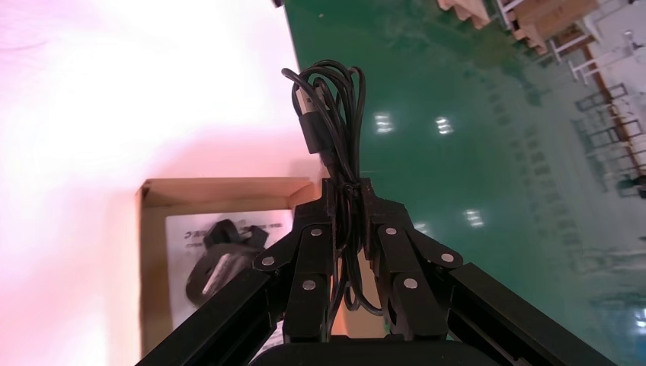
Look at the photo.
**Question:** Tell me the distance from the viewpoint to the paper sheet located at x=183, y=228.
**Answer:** Roughly 0.35 meters

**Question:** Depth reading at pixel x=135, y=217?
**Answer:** Roughly 0.32 meters

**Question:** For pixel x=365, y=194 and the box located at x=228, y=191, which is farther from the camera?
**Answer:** The box located at x=228, y=191

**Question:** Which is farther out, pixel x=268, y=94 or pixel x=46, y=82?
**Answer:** Pixel x=268, y=94

